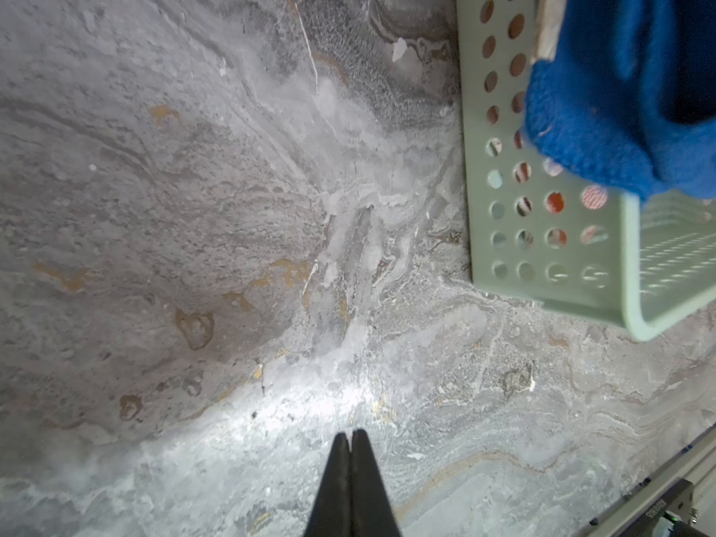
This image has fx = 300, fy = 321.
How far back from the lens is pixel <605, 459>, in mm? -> The camera is 290 mm from pixel <605, 459>.
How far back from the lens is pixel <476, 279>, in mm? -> The camera is 182 mm from pixel <476, 279>.
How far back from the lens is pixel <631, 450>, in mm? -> The camera is 317 mm from pixel <631, 450>.
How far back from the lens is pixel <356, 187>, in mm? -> The camera is 147 mm from pixel <356, 187>.
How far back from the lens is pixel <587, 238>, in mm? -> The camera is 120 mm from pixel <587, 238>.
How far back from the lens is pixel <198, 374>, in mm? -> The camera is 117 mm from pixel <198, 374>.
